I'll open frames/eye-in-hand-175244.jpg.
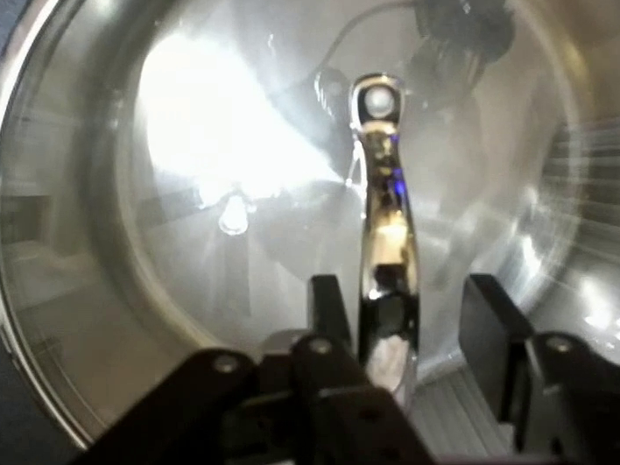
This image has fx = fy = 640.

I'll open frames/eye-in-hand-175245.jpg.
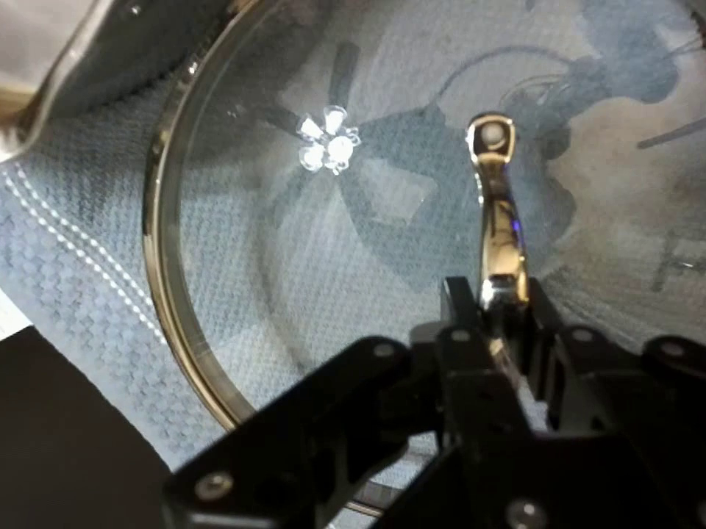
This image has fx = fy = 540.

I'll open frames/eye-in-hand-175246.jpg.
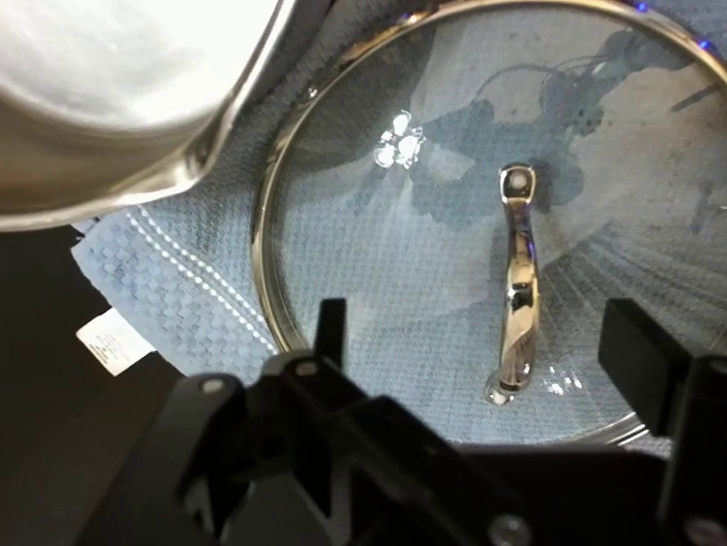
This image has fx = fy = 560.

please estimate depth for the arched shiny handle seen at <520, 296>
about 27.6 centimeters
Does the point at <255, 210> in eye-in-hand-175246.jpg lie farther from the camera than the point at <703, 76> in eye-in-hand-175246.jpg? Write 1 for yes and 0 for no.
1
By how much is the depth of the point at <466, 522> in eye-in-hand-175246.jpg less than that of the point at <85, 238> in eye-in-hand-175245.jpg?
20.5 centimeters
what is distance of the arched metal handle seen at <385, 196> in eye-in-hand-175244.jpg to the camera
about 14.9 centimeters
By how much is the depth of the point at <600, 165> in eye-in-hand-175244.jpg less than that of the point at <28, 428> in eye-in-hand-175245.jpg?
4.9 centimeters
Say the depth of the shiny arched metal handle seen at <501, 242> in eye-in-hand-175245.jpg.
about 15.0 centimeters
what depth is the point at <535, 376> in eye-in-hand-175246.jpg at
about 30.5 centimeters
